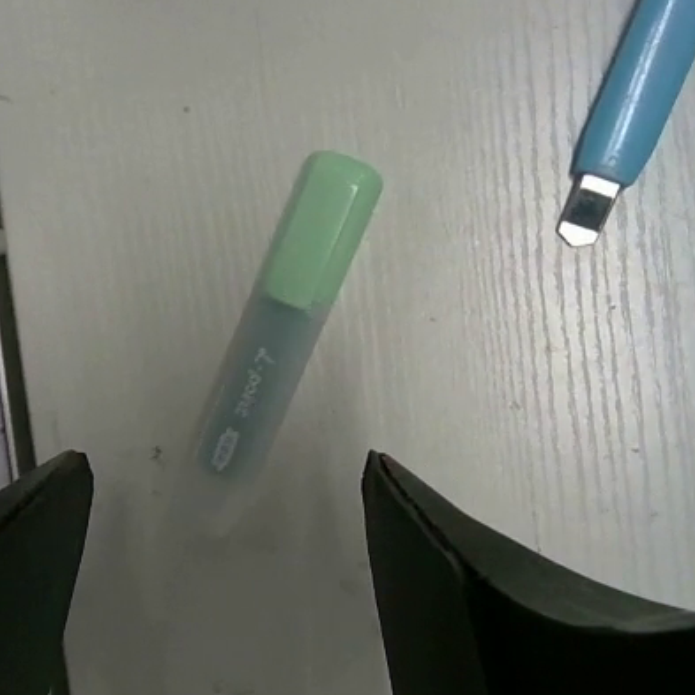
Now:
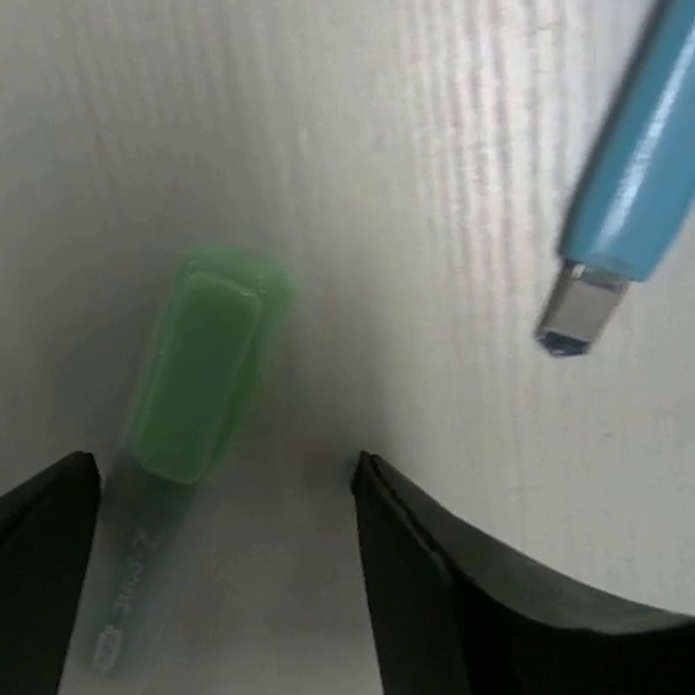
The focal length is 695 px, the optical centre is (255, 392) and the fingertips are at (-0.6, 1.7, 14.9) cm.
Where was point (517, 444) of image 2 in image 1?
[544, 311]
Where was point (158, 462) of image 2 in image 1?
[281, 292]
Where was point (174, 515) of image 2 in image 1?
[289, 337]
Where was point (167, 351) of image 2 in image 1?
[294, 217]
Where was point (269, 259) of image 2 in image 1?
[369, 170]
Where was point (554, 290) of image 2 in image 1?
[568, 197]
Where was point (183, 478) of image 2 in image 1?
[299, 302]
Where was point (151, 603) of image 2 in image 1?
[264, 410]
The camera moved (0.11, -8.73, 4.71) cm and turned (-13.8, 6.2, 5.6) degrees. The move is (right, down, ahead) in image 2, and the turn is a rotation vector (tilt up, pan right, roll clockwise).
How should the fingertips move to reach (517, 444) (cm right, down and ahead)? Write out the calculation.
Match in image 1: (544, 311)
Lens distortion: small
With the camera's turn undone = (544, 311) rotated by (13.8, -6.2, -5.6) degrees = (457, 114)
Disparity in y = 114 - 444 = -330 px
Pixels from centre = 114 - 392 = -278 px
Depth = (focal length × move down - pixels from centre × move ahead) / disparity = (695 × (-8.73) - (-278) × 4.71) / (-330) = (-6067.35 - (-1309.38)) / (-330) = -4757.97 / (-330) = 14.4 cm
Right of the camera = (x - centre x) × depth / focal length = (517 - 255) × 14.4 / 695 = 5.4 cm
Down from the camera = (y - centre y) × depth / focal length = (444 - 392) × 14.4 / 695 = 1.1 cm
Offset = (right, down, depth) - fingertips = (5.4, 1.1, 14.4) - (-0.6, 1.7, 14.9) = (6.0, -0.6, -0.5) cm
Would the fingertips close on that exact spot? no
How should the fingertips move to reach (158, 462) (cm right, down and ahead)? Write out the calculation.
Match in image 1: (281, 292)
Lens distortion: small
With the camera's turn undone = (281, 292) rotated by (13.8, -6.2, -5.6) degrees = (185, 113)
Disparity in y = 113 - 462 = -349 px
Pixels from centre = 113 - 392 = -279 px
Depth = (focal length × move down - pixels from centre × move ahead) / disparity = (695 × (-8.73) - (-279) × 4.71) / (-349) = (-6067.35 - (-1314.09)) / (-349) = -4753.26 / (-349) = 13.6 cm
Right of the camera = (x - centre x) × depth / focal length = (158 - 255) × 13.6 / 695 = -1.9 cm
Down from the camera = (y - centre y) × depth / focal length = (462 - 392) × 13.6 / 695 = 1.4 cm
Offset = (right, down, depth) - fingertips = (-1.9, 1.4, 13.6) - (-0.6, 1.7, 14.9) = (-1.3, -0.3, -1.3) cm
Would the fingertips close on that exact spot? maybe
